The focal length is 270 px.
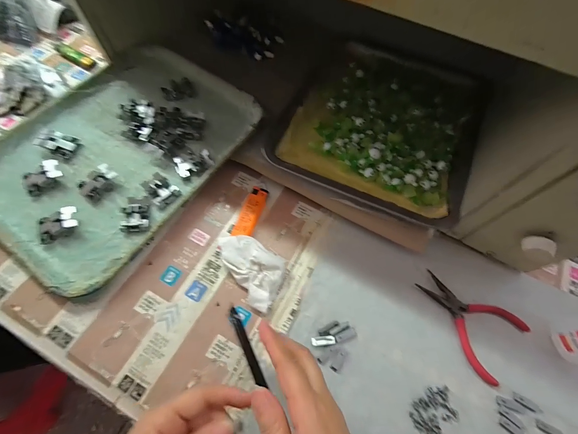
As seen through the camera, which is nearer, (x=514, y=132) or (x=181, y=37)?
(x=514, y=132)

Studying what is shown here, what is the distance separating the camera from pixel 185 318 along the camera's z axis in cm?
30.0

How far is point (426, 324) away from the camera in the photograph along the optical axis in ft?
1.017

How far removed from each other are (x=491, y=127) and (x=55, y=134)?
0.586 metres

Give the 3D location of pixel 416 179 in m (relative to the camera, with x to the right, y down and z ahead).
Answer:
(0.165, -0.049, 0.350)

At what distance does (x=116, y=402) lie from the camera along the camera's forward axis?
0.268 metres

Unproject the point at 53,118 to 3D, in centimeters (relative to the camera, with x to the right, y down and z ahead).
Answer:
(-33.3, -13.9, 38.2)

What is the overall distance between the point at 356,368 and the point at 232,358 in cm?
13.1

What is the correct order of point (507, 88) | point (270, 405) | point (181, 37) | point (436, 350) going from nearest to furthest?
point (270, 405)
point (436, 350)
point (507, 88)
point (181, 37)

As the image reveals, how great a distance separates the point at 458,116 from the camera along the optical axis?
1.316 feet

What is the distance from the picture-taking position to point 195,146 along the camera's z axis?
14.96 inches

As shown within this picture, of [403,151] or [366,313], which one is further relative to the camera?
[403,151]

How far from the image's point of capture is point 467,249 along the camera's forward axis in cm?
34.6

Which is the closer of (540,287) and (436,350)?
(436,350)

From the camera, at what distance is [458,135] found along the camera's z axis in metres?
0.394

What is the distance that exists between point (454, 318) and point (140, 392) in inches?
13.55

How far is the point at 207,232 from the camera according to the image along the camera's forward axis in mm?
345

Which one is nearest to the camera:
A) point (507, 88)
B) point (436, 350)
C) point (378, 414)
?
point (378, 414)

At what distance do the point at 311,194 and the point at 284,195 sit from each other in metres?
0.038

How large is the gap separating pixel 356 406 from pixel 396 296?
12.4cm

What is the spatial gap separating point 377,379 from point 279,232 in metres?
0.195

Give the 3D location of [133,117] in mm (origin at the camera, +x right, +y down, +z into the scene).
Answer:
(-221, -142, 386)

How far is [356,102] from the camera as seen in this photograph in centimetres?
41.1
